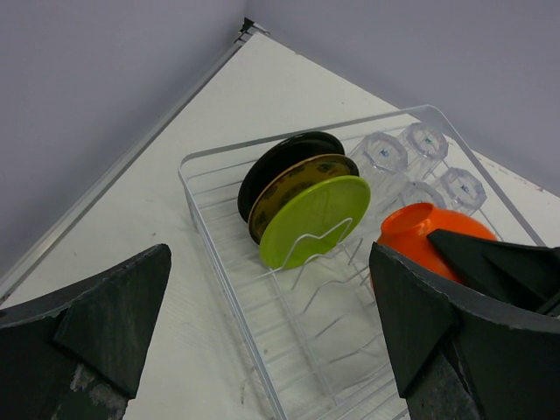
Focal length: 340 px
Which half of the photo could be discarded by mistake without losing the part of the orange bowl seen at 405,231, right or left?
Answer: left
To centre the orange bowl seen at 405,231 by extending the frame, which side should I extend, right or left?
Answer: right
